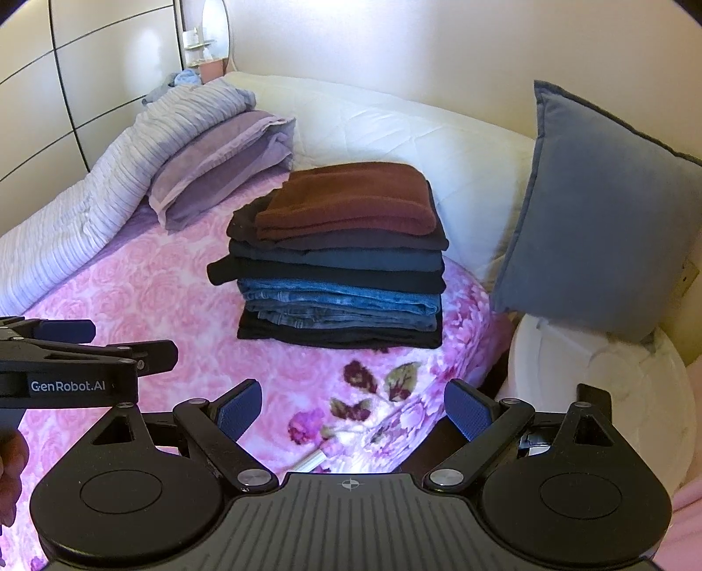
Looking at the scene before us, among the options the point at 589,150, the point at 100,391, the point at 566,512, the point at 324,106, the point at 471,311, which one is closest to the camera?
the point at 566,512

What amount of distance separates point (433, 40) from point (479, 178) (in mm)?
435

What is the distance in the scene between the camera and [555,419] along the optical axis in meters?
0.078

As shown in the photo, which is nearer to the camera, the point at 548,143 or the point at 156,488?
the point at 156,488

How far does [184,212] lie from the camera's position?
830mm

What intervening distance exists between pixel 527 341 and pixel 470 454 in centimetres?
53.4

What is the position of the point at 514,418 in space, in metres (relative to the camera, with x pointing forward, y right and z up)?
(0.079, 0.044, -0.031)

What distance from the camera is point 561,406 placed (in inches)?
17.22

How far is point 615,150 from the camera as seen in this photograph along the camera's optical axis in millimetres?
349

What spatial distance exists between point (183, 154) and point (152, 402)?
0.695 meters

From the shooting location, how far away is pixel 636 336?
0.496 m

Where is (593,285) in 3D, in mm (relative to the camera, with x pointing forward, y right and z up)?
(476, 429, 35)

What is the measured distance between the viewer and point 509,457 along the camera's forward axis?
0.224 ft

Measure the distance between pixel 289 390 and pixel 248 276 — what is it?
18.6cm

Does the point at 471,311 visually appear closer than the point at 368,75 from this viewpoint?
Yes

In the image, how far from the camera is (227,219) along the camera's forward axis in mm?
842

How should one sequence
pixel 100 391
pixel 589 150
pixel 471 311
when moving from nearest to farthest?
pixel 100 391 → pixel 589 150 → pixel 471 311

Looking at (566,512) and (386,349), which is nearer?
(566,512)

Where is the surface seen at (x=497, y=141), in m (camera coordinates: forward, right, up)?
(0.564, 0.292, 0.332)

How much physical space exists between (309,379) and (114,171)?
2.940ft

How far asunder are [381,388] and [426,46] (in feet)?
2.724

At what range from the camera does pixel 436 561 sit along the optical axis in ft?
0.122

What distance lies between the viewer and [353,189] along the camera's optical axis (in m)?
0.497
